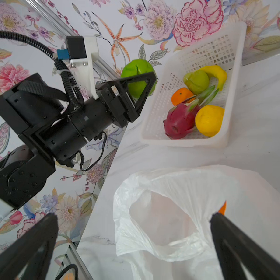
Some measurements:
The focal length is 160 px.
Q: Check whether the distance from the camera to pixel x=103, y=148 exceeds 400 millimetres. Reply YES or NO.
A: YES
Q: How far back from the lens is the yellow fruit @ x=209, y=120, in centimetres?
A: Somewhere near 38 centimetres.
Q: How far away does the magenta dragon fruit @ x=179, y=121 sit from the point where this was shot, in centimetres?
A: Roughly 44 centimetres.
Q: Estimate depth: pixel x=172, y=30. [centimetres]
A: Pixel x=172, y=30 sits about 52 centimetres away.
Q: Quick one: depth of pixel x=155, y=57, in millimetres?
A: 632 millimetres or so.
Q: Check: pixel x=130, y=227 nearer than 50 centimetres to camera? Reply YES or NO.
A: YES
